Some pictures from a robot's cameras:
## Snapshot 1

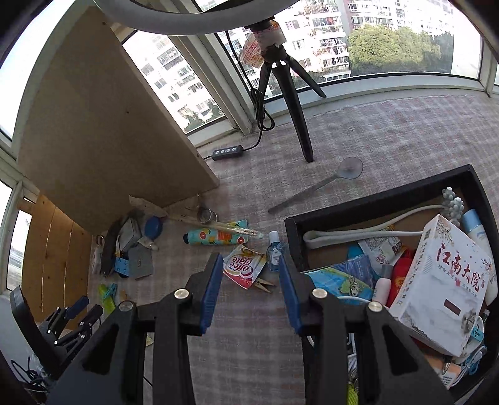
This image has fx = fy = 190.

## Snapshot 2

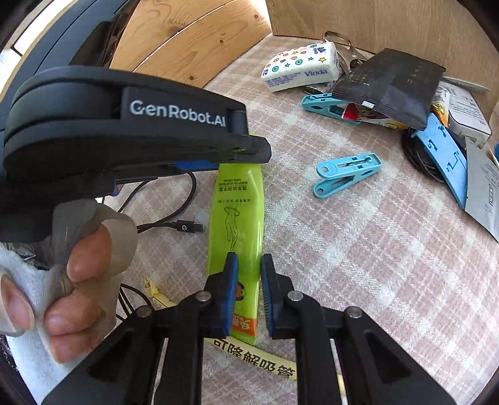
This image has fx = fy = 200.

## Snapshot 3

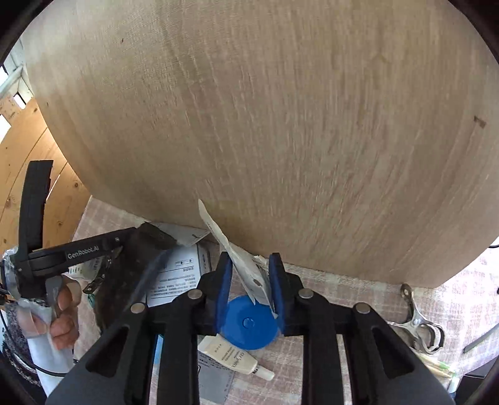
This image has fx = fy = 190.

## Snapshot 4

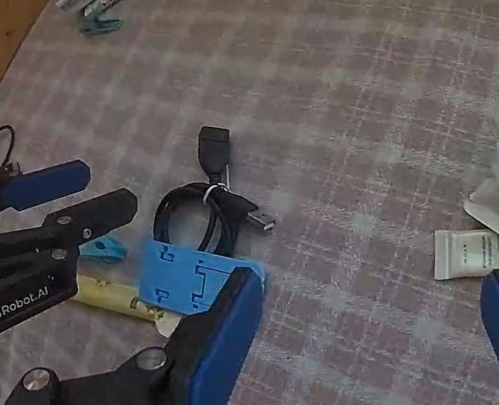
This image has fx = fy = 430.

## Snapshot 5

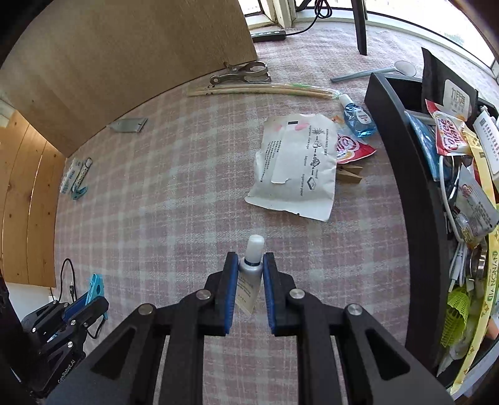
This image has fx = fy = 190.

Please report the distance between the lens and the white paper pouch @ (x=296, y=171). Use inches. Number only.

6.4

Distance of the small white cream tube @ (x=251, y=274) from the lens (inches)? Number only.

4.5

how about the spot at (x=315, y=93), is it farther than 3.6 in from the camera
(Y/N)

Y

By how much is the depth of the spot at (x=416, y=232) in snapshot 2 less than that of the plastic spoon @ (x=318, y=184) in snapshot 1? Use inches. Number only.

6.8

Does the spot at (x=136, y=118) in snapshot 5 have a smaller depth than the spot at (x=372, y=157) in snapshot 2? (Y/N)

N

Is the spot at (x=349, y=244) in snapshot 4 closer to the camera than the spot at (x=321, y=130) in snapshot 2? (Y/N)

N

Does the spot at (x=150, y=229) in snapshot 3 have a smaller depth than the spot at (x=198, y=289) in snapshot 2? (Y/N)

N

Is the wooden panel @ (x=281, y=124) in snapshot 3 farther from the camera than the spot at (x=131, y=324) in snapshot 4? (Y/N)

N

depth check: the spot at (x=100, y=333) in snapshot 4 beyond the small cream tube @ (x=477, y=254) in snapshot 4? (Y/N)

Y

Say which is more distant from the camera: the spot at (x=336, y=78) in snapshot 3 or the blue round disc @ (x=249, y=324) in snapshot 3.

blue round disc @ (x=249, y=324) in snapshot 3

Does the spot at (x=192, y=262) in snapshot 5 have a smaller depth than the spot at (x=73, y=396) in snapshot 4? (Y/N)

N

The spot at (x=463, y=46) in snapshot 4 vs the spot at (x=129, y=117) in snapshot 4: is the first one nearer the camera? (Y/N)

Y

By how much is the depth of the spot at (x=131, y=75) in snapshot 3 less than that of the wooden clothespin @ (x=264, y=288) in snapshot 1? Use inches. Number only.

6.6

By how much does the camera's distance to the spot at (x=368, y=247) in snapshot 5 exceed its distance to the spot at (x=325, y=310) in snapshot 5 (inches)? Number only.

3.3

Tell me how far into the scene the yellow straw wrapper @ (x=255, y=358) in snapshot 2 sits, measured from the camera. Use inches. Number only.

4.0

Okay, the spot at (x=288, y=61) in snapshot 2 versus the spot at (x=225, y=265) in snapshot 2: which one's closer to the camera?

spot at (x=225, y=265) in snapshot 2

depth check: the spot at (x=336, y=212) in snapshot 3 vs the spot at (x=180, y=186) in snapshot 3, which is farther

spot at (x=180, y=186) in snapshot 3

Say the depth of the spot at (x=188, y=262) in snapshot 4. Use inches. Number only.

9.0

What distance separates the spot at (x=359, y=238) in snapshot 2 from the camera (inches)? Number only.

4.4

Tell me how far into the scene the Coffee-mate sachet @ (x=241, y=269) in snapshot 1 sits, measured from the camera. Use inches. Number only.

9.8

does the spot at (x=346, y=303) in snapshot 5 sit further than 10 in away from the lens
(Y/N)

N

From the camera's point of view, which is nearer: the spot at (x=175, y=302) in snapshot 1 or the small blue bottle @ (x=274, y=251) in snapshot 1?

spot at (x=175, y=302) in snapshot 1

